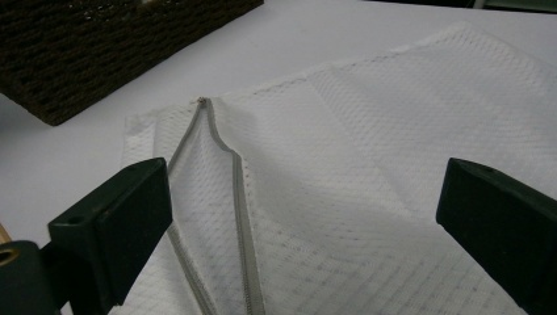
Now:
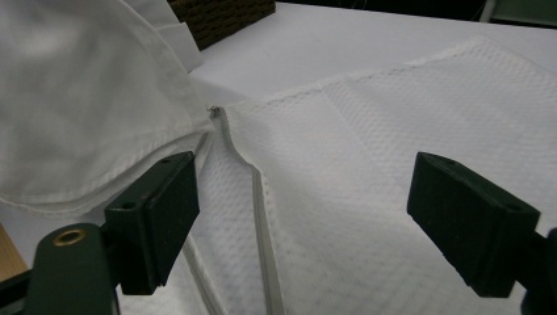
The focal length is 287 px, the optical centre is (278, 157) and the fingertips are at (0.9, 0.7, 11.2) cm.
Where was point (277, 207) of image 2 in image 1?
[257, 189]
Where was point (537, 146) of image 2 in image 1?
[512, 126]
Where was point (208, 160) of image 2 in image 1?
[194, 150]
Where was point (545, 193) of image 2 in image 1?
[517, 171]
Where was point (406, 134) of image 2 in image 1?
[387, 119]
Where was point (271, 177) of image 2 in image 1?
[252, 162]
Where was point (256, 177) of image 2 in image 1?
[237, 163]
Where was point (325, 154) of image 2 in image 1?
[308, 140]
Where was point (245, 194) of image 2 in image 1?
[228, 180]
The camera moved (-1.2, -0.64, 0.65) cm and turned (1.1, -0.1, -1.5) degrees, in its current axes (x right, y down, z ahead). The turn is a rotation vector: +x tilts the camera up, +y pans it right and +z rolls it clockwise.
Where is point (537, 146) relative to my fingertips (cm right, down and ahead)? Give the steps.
Match in image 1: (512, 126)
Lens distortion: small
Corrected for the turn = (512, 126) rotated by (-1.1, 0.1, 1.5) degrees = (513, 138)
Shift in x = 513 - 537 = -24 px
Pixels from centre = 513 - 278 = 235 px
Depth = (focal length * move right - pixels from centre * move ahead) / shift = (287 * (-1.2) - 235 * 0.65) / (-24) = (-344.4 - 152.75) / (-24) = -497.15 / (-24) = 20.7 cm
Right of the camera ≈ 19.0 cm
Down from the camera ≈ -0.8 cm
From the fingertips = (right, down, depth) - fingertips = (19.0, -0.8, 20.7) - (0.9, 0.7, 11.2) = (18.1, -1.5, 9.5) cm
Between the fingers? no
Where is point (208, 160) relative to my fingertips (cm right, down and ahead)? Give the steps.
Match in image 1: (194, 150)
Lens distortion: small
Corrected for the turn = (194, 150) rotated by (-1.1, 0.1, 1.5) degrees = (195, 153)
Shift in x = 195 - 208 = -13 px
Pixels from centre = 195 - 278 = -83 px
Depth = (focal length * move right - pixels from centre * move ahead) / shift = (287 * (-1.2) - (-83) * 0.65) / (-13) = (-344.4 - (-53.95)) / (-13) = -290.45 / (-13) = 22.3 cm
Right of the camera = (x - centre x) * depth / focal length = (208 - 278) * 22.3 / 287 = -5.4 cm
Down from the camera = (y - centre y) * depth / focal length = (160 - 157) * 22.3 / 287 = 0.2 cm
From the fingertips = (right, down, depth) - fingertips = (-5.4, 0.2, 22.3) - (0.9, 0.7, 11.2) = (-6.3, -0.5, 11.1) cm
Between the fingers? no
